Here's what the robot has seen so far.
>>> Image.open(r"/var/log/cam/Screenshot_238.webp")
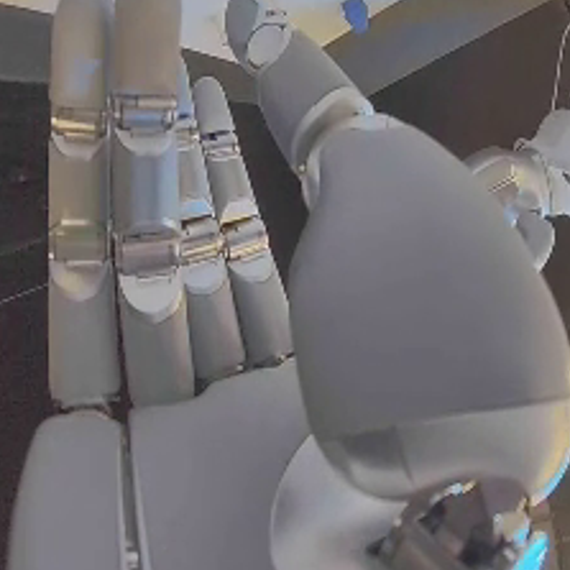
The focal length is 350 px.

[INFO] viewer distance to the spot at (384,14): 30 cm
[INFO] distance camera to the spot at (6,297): 57 cm
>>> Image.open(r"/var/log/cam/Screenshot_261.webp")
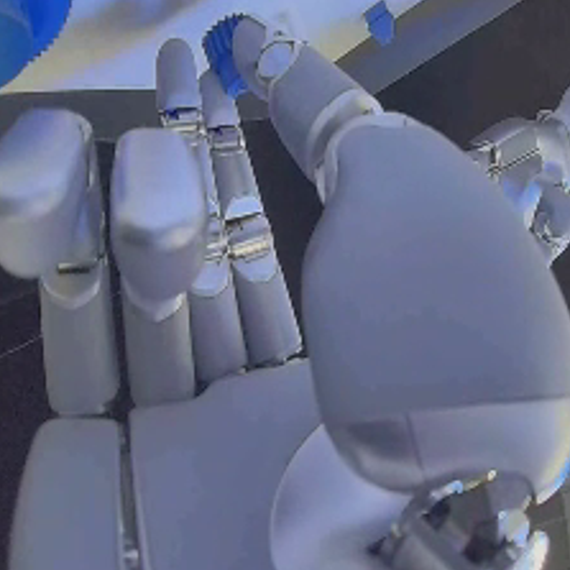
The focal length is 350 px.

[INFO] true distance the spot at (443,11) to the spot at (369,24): 17 cm
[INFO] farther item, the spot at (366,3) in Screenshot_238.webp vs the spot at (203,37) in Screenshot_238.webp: The spot at (366,3) in Screenshot_238.webp
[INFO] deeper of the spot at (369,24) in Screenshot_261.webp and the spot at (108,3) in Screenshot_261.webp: The spot at (369,24) in Screenshot_261.webp
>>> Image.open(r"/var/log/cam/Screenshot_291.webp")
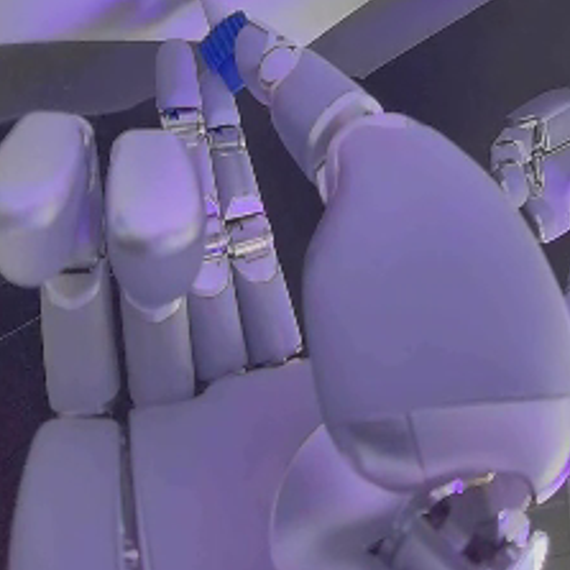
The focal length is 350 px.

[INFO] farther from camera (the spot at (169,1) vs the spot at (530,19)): The spot at (530,19)
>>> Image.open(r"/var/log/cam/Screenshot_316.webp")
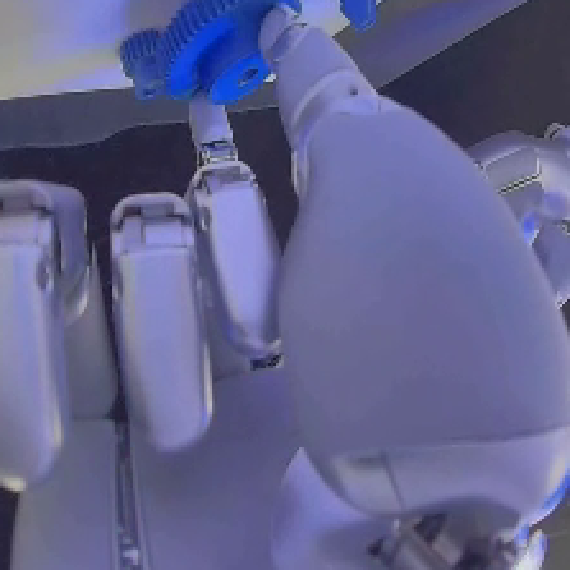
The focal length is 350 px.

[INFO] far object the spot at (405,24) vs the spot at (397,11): The spot at (405,24)
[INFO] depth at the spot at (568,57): 43 cm
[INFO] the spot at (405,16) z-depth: 26 cm
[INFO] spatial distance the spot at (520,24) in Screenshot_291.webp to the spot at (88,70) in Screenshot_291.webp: 70 cm
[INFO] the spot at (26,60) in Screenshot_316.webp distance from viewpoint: 11 cm
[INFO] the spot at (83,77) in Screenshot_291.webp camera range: 14 cm
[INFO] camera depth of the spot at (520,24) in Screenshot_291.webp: 47 cm
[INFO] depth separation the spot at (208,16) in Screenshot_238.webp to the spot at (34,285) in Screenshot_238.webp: 44 cm
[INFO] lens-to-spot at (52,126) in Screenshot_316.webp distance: 17 cm
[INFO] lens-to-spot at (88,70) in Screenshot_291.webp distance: 14 cm
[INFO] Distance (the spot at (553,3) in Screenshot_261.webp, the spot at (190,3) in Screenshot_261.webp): 76 cm
